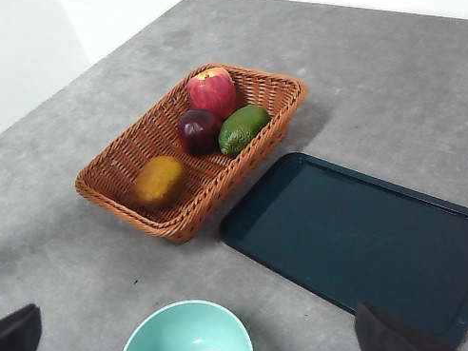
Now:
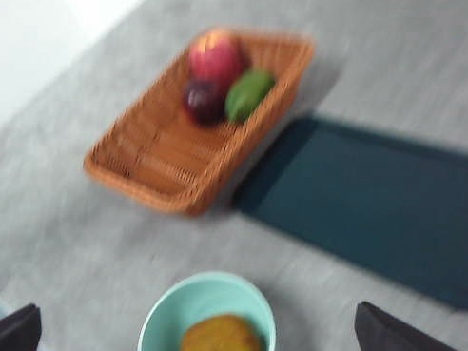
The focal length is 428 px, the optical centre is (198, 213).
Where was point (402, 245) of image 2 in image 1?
[380, 286]
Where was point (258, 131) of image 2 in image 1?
[248, 165]
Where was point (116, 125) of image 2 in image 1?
[112, 146]
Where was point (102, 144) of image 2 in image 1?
[96, 163]
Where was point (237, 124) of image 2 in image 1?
[229, 156]
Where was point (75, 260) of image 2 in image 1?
[58, 277]
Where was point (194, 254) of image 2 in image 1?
[178, 280]
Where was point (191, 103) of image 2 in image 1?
[186, 132]
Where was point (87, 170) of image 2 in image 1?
[78, 189]
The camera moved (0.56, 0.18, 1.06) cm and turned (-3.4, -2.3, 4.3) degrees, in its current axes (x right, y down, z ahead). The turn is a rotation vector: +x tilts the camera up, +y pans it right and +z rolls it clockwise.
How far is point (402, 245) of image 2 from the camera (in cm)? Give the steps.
In image 1: (380, 286)
Lens distortion: small
Without the rotation = (380, 286) rotated by (3.4, 2.3, -4.3) degrees = (403, 247)
Shift in y = 247 - 245 = 2 px, too small to triangulate
Estimated depth ≈ 39.7 cm
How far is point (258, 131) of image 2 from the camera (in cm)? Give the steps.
In image 1: (248, 165)
Lens distortion: small
Without the rotation = (248, 165) rotated by (3.4, 2.3, -4.3) degrees = (261, 134)
Shift in x = 261 - 258 = 3 px, too small to triangulate
Estimated depth ≈ 51.8 cm
